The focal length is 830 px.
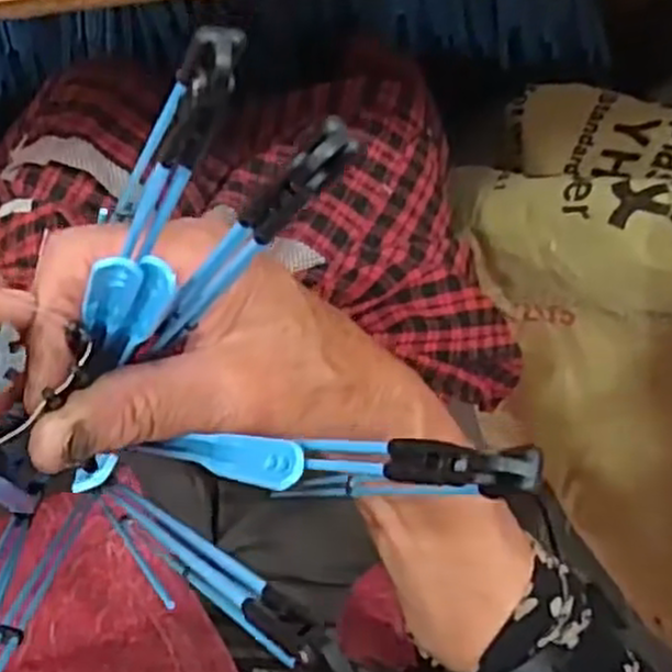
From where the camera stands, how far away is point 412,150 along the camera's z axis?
52.2cm

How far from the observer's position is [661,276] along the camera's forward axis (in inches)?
24.94

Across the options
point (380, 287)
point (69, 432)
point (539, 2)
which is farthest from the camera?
point (539, 2)

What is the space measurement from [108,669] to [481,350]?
272mm

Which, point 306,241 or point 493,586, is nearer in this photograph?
point 493,586

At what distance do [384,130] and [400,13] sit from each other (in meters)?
0.425

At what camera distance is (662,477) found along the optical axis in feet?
2.387

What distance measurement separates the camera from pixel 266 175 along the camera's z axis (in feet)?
1.692

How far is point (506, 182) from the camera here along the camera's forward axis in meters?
0.723

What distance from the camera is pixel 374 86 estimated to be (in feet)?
1.803

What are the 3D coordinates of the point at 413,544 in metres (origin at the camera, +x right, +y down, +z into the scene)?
(0.027, 0.075, 0.304)

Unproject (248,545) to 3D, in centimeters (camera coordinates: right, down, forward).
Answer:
(-5.2, 12.3, 48.5)

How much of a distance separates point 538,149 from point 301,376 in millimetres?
641

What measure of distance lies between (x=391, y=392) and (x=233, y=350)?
2.38 inches

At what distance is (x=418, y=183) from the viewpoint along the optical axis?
517 millimetres

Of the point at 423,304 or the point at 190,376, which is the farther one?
the point at 423,304

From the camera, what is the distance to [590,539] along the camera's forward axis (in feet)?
2.595

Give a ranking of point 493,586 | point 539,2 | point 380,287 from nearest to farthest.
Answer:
point 493,586 < point 380,287 < point 539,2

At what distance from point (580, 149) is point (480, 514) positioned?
0.582 metres

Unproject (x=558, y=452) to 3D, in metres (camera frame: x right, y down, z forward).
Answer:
(0.212, 0.113, 0.837)

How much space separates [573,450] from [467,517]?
54.8 centimetres

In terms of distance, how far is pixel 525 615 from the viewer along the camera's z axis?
30.0 centimetres

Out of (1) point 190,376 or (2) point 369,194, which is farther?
(2) point 369,194
